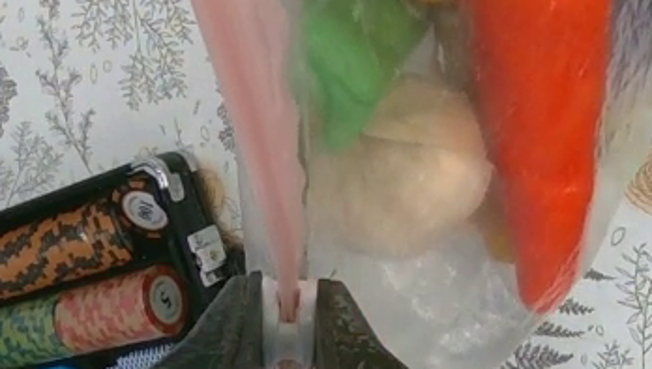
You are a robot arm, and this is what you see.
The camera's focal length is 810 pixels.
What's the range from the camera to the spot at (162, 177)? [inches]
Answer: It's about 16.3 in away.
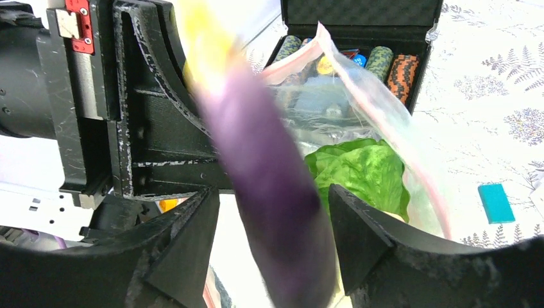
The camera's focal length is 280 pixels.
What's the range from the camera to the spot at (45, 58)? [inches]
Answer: It's about 4.2 in away.
